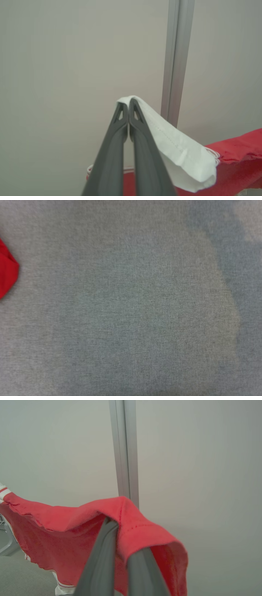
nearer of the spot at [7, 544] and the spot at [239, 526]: spot at [239, 526]
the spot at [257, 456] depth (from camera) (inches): 10.9
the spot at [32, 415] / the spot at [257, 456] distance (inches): 25.6
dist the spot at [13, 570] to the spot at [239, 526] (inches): 28.2
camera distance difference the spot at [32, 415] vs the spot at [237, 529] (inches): 3.3
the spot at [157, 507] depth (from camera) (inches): 15.8
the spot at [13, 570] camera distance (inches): 17.0
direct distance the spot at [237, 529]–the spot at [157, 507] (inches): 8.1
